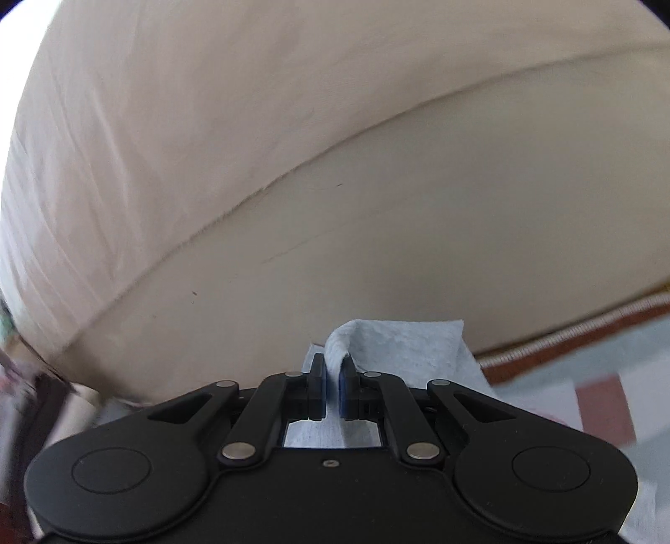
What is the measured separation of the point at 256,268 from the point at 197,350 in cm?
15.5

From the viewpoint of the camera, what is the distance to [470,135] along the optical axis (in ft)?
0.520

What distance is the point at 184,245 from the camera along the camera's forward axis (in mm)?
239

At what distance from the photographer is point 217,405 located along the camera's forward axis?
0.239 ft

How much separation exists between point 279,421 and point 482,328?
234mm

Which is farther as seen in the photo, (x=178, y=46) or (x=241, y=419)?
(x=178, y=46)

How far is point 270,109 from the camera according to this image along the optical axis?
6.59 inches

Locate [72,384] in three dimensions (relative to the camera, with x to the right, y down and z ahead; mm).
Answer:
(-517, 196, 443)

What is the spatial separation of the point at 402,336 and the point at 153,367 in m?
0.381

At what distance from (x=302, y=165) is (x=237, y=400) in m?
0.153

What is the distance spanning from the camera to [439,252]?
0.214 metres

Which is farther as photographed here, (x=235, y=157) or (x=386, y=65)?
(x=235, y=157)

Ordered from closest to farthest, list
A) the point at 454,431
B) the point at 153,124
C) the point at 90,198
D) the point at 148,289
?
the point at 454,431
the point at 153,124
the point at 90,198
the point at 148,289

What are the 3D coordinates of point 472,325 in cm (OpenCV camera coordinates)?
(12.7, 3.4, 25.2)

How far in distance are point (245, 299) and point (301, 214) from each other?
101 mm

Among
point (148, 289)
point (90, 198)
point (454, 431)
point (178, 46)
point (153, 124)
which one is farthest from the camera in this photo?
point (148, 289)

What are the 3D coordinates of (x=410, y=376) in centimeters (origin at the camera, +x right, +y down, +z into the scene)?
(3.9, 4.3, 14.2)

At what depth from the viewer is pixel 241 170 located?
0.640 ft

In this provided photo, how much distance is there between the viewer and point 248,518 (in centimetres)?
3.8

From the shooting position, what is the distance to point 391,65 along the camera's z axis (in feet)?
0.463

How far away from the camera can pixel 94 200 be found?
21.7 cm

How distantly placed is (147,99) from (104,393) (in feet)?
2.025

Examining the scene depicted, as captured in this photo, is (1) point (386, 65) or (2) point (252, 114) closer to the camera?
(1) point (386, 65)
